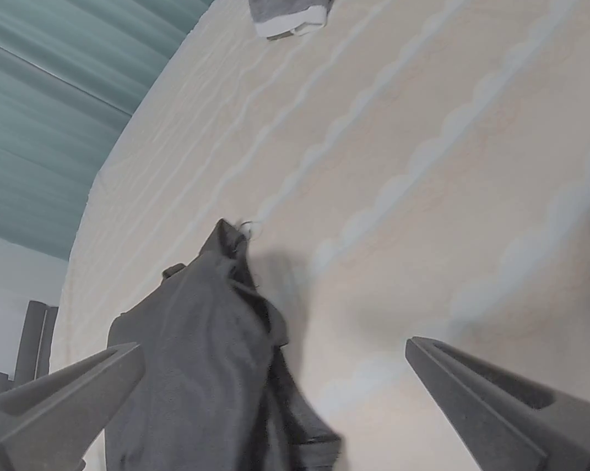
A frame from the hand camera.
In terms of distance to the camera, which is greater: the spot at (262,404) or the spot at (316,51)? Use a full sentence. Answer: As for the spot at (262,404) and the spot at (316,51), the farther away is the spot at (316,51).
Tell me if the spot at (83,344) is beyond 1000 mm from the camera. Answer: No.
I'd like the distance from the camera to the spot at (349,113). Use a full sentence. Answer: The z-distance from the camera to the spot at (349,113) is 208 mm.
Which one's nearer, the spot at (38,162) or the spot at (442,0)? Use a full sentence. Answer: Of the spot at (38,162) and the spot at (442,0), the lower depth value goes to the spot at (442,0).
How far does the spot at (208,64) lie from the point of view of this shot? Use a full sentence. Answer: Seen from the camera, the spot at (208,64) lies at a depth of 528 mm.
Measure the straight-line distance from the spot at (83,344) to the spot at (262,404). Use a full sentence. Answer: Measured in 3D, the distance from the spot at (83,344) to the spot at (262,404) is 600 mm.
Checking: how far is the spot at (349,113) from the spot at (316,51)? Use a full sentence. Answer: The spot at (316,51) lies at a distance from the spot at (349,113) of about 117 mm.
